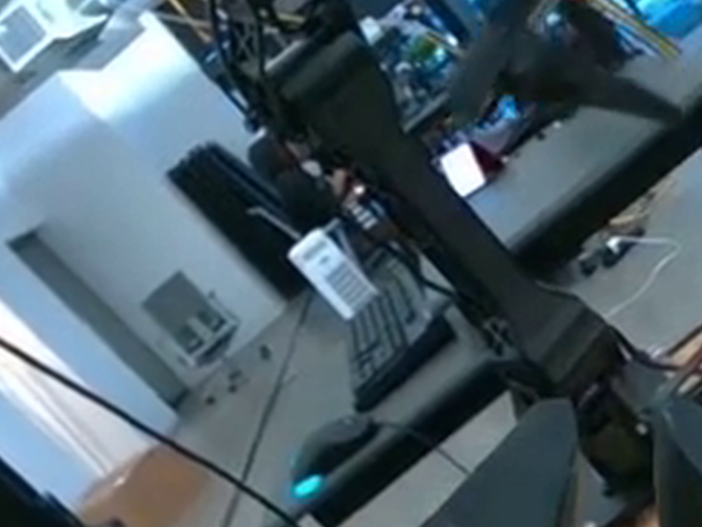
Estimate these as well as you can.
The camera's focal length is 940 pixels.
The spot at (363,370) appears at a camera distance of 48.8 in.
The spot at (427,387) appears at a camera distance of 42.7 in.
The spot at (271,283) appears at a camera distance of 209.9 in.
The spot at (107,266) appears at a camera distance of 206.4 in.
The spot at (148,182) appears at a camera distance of 205.8 in.
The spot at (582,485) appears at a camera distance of 28.2 in.
